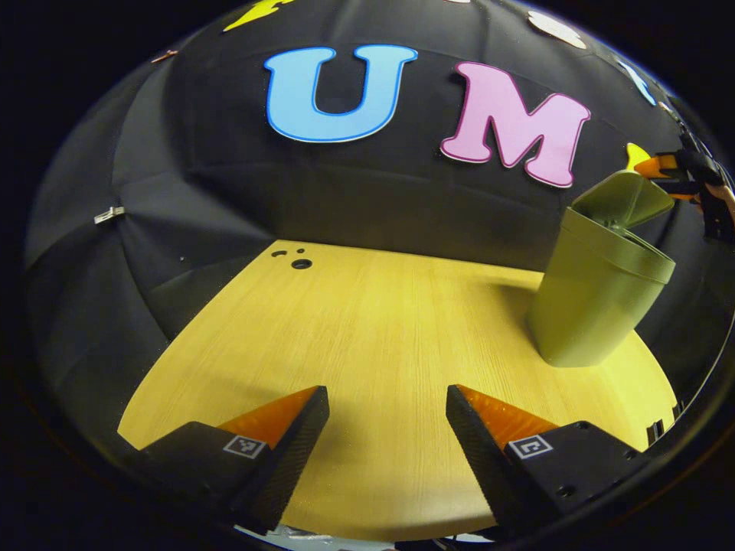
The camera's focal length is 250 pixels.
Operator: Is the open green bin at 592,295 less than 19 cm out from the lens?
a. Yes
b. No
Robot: b
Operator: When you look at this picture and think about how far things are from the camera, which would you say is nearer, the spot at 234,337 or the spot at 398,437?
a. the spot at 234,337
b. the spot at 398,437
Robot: b
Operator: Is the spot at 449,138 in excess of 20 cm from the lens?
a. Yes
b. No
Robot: a
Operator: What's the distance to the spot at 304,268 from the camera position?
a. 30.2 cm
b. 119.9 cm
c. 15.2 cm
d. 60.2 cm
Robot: d
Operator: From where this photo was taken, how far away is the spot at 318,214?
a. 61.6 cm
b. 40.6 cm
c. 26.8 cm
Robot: a
